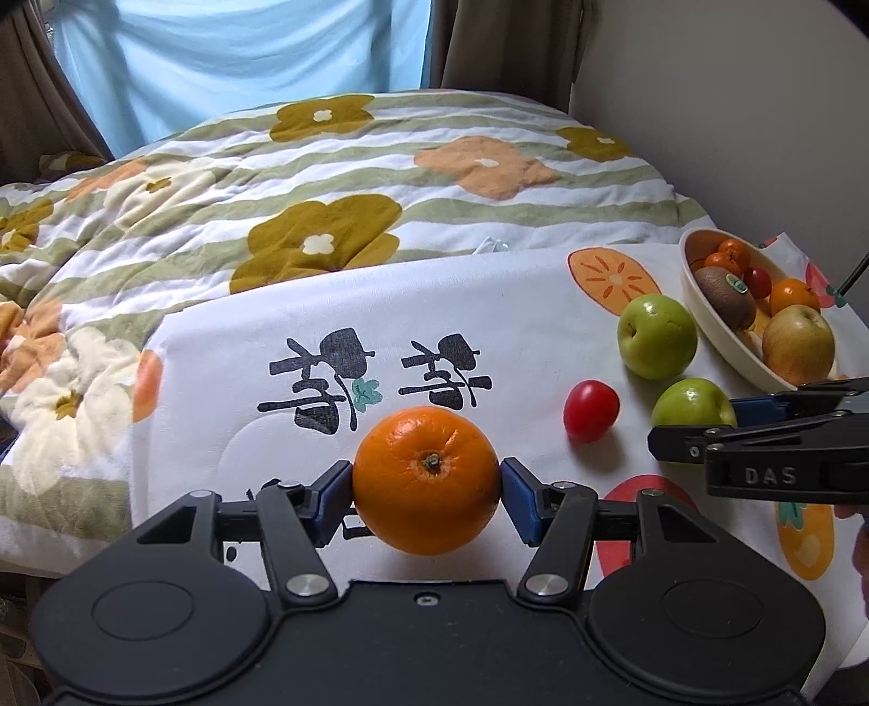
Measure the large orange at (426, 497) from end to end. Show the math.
True span ≈ 5.3 cm
Edge pixels: (426, 407), (426, 554)
Span in the image = 554 - 407 = 147 px
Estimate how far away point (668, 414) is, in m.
0.188
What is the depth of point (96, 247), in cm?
57.7
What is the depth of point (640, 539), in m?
0.075
